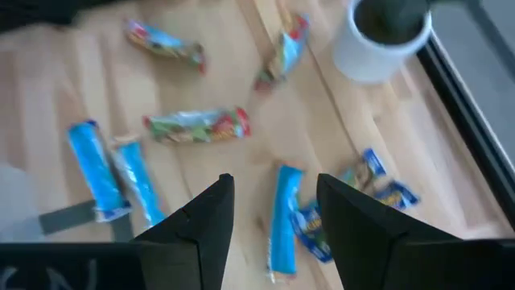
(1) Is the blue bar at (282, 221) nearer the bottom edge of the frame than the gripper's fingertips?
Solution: Yes.
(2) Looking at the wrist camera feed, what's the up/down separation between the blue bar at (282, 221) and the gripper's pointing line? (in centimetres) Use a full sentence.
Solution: In gripper coordinates, the vertical delta from the gripper's pointing axis to the blue bar at (282, 221) is 12.3 cm down.
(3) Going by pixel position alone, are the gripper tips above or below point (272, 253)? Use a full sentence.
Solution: In the picture, the gripper tips are above point (272, 253).
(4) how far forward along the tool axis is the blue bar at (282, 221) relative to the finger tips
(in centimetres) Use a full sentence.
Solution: The approach-axis offset between the TCP and the blue bar at (282, 221) is 14.1 cm.
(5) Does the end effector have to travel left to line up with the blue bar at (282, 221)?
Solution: no
